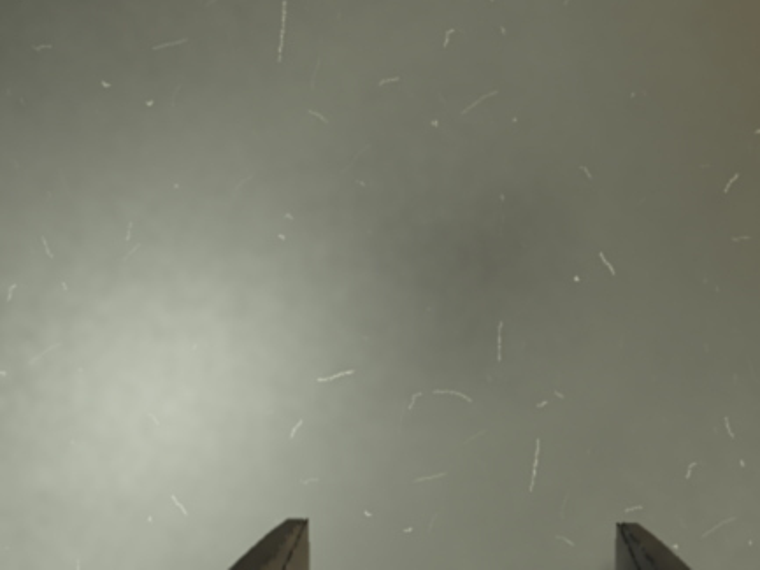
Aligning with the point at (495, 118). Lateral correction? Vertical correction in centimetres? 1.2 cm right, 9.6 cm up
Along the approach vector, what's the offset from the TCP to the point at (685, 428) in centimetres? 10.2 cm
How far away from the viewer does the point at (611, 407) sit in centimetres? 21.9 cm
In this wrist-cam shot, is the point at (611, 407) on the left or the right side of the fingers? right
